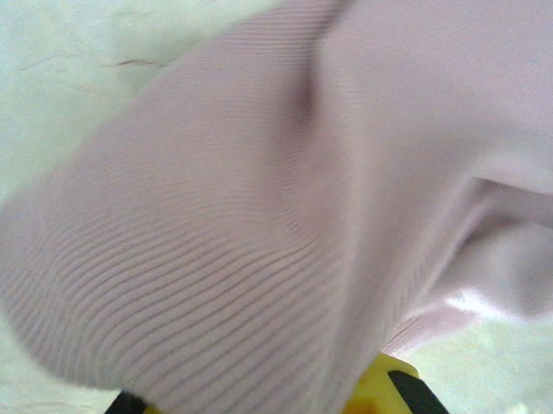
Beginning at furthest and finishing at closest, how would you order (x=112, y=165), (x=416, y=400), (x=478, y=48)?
(x=478, y=48)
(x=112, y=165)
(x=416, y=400)

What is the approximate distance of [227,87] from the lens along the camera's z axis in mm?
108

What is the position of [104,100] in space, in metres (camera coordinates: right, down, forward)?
(-0.055, -0.035, 0.111)

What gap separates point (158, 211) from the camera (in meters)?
0.087

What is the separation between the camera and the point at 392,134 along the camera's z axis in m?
0.138

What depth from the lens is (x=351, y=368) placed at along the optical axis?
2.72 inches

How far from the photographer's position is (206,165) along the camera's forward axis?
100mm

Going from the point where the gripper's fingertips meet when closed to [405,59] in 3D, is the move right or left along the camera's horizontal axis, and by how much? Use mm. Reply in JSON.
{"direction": "right", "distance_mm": 52}

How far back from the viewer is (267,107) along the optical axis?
114 millimetres

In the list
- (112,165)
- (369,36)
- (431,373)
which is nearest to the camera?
(112,165)

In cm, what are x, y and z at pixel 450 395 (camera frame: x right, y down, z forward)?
(12.3, 12.9, 23.1)

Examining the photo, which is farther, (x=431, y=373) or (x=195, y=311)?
(x=431, y=373)

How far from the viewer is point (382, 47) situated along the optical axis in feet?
0.414

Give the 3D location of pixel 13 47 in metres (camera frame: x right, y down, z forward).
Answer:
(-0.076, -0.048, 0.099)

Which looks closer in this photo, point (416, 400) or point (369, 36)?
point (416, 400)

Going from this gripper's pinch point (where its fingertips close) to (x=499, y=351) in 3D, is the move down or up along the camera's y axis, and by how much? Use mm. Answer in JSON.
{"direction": "down", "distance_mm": 62}

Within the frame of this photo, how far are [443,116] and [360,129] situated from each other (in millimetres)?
47

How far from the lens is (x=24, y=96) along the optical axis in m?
0.104

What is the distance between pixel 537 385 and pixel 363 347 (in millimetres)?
283

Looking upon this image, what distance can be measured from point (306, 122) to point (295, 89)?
0.040ft

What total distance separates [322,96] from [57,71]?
86 millimetres

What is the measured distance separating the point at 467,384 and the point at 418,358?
2.35 inches

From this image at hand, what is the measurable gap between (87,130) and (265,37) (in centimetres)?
6.7

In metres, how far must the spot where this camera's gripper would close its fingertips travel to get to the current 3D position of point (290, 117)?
0.072

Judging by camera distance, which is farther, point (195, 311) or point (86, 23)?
point (86, 23)

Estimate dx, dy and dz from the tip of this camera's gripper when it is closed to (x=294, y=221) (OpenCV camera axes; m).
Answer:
(0.006, -0.031, 0.005)

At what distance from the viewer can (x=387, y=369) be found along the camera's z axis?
64mm
